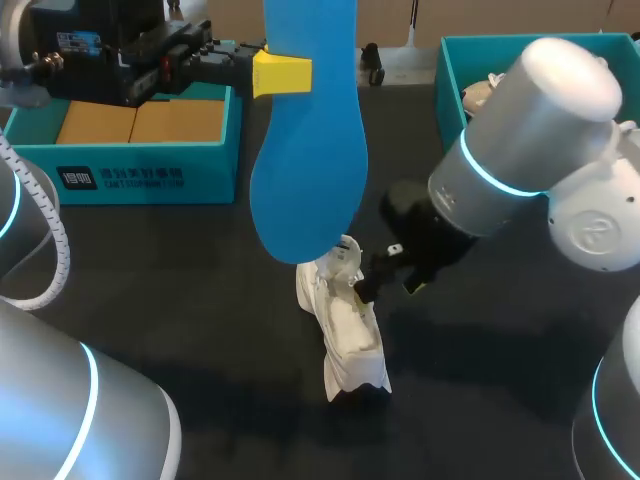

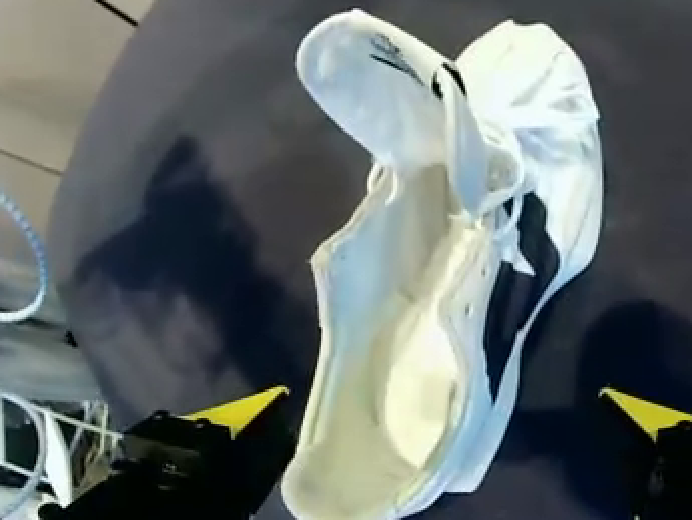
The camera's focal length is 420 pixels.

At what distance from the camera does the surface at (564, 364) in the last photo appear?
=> 0.210 m
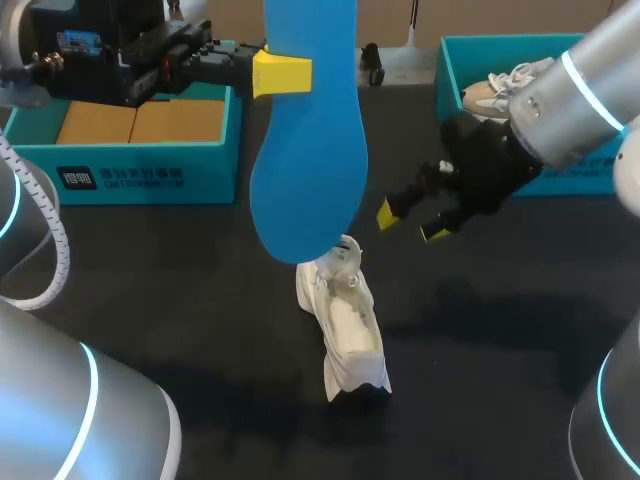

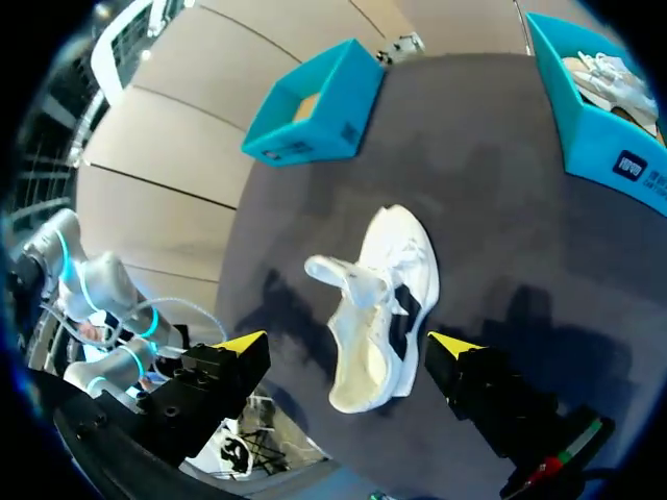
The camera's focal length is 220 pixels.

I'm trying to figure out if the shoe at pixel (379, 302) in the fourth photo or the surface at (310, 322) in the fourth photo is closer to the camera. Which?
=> the shoe at pixel (379, 302) in the fourth photo
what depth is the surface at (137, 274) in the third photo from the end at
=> 0.453 m
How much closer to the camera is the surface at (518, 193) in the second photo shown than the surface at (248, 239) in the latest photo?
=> 0.520 m
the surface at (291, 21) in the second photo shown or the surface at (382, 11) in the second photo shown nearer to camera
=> the surface at (382, 11) in the second photo shown
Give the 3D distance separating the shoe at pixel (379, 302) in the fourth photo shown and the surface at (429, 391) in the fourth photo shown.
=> 0.175 m
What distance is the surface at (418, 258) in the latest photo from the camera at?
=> 0.270 m
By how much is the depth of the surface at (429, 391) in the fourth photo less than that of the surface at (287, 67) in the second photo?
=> 0.108 m
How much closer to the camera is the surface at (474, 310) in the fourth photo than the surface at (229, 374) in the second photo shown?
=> 0.092 m
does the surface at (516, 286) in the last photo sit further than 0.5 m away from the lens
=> no
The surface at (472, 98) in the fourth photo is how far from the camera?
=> 0.284 m
